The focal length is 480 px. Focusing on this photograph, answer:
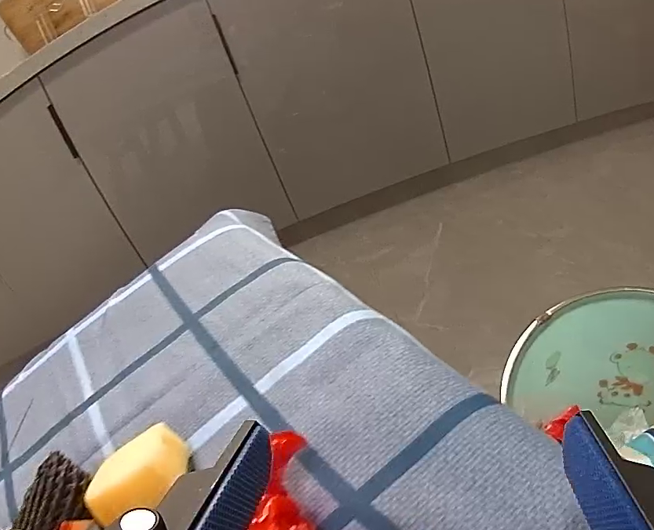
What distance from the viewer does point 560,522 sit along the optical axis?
0.533 ft

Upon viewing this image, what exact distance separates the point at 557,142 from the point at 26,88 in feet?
4.574

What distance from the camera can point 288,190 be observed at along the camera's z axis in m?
1.199

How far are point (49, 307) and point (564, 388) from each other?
1333 millimetres

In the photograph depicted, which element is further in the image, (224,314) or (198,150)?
(198,150)

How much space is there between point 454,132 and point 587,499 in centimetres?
119.0

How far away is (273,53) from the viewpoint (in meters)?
1.000

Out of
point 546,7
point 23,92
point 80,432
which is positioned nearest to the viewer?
point 80,432

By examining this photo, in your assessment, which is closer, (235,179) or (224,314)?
(224,314)

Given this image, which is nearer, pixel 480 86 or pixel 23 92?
pixel 23 92

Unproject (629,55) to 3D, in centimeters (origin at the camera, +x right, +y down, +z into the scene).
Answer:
(82.4, -62.4, 108.9)

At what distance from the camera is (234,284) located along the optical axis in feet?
1.253

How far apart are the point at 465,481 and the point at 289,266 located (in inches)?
8.89

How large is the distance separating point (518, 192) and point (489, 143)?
15.8 centimetres

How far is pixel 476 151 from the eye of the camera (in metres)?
1.220

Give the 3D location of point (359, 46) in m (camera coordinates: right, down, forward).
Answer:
(0.057, -0.494, 1.019)

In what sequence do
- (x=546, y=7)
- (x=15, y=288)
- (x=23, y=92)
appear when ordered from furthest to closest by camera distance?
(x=15, y=288)
(x=546, y=7)
(x=23, y=92)

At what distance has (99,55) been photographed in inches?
36.30

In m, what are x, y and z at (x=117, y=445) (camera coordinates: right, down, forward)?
(-0.147, 0.117, 0.291)

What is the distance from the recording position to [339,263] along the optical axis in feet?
3.923

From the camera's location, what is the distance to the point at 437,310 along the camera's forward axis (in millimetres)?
962

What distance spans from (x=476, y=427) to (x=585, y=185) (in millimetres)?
1093

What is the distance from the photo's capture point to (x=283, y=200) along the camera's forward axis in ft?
3.979
